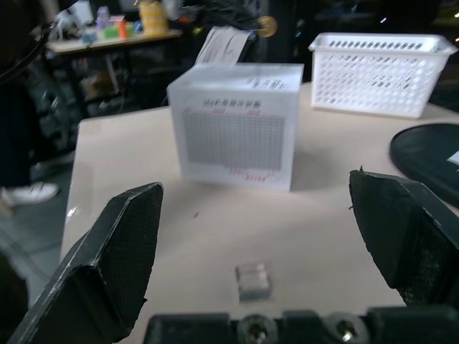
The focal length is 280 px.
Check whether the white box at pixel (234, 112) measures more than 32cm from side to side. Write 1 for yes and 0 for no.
0
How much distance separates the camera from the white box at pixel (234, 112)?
Approx. 14.0in.
